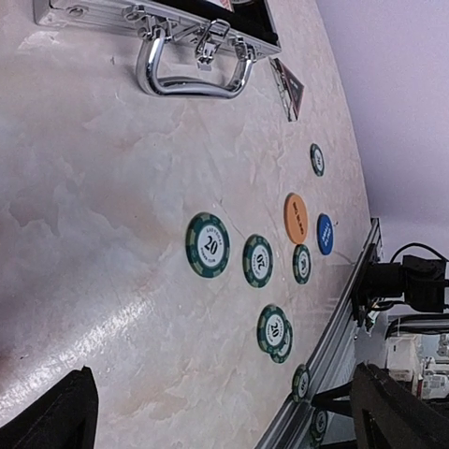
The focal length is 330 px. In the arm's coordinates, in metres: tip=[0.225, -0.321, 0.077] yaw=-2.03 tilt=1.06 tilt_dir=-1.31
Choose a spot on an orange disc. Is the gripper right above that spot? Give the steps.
Orange disc: at (296, 212)
Where the gripper would land: (97, 353)
Offset right in the picture: about 0.209 m
Offset up in the picture: about 0.093 m
Picture right, in the arm's axes = (cos(yaw), sin(yaw)) = (cos(-2.03), sin(-2.03)) = (-0.443, -0.896)
Picture up, in the arm's axes = (-sin(yaw), cos(yaw)) = (0.896, -0.443)
Move = offset right * picture right + offset up * picture up = 0.209 * (-0.443, -0.896) + 0.093 * (0.896, -0.443) = (-0.009, -0.228) m
Target = tip + move = (0.225, -0.321) + (-0.009, -0.228) = (0.216, -0.549) m
Distance to move = sqrt((-0.009)^2 + (-0.228)^2) = 0.228 m
Lined up (within 0.02 m)? 0.228 >= 0.02, so no
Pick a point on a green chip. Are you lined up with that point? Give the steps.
Green chip: at (209, 245)
Where the gripper would land: (97, 353)
Offset right in the picture: about 0.078 m
Offset up in the picture: about 0.054 m
Picture right, in the arm's axes = (cos(yaw), sin(yaw)) = (cos(-2.03), sin(-2.03)) = (-0.443, -0.896)
Picture up, in the arm's axes = (-sin(yaw), cos(yaw)) = (0.896, -0.443)
Move = offset right * picture right + offset up * picture up = 0.078 * (-0.443, -0.896) + 0.054 * (0.896, -0.443) = (0.014, -0.094) m
Target = tip + move = (0.225, -0.321) + (0.014, -0.094) = (0.239, -0.415) m
Distance to move = sqrt(0.014^2 + (-0.094)^2) = 0.095 m
Lined up (within 0.02 m)? 0.095 >= 0.02, so no
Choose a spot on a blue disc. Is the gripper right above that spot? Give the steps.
Blue disc: at (325, 224)
Where the gripper would land: (97, 353)
Offset right in the picture: about 0.294 m
Offset up in the picture: about 0.091 m
Picture right, in the arm's axes = (cos(yaw), sin(yaw)) = (cos(-2.03), sin(-2.03)) = (-0.443, -0.896)
Picture up, in the arm's axes = (-sin(yaw), cos(yaw)) = (0.896, -0.443)
Move = offset right * picture right + offset up * picture up = 0.294 * (-0.443, -0.896) + 0.091 * (0.896, -0.443) = (-0.049, -0.304) m
Target = tip + move = (0.225, -0.321) + (-0.049, -0.304) = (0.176, -0.625) m
Distance to move = sqrt((-0.049)^2 + (-0.304)^2) = 0.308 m
Lined up (within 0.02 m)? 0.308 >= 0.02, so no
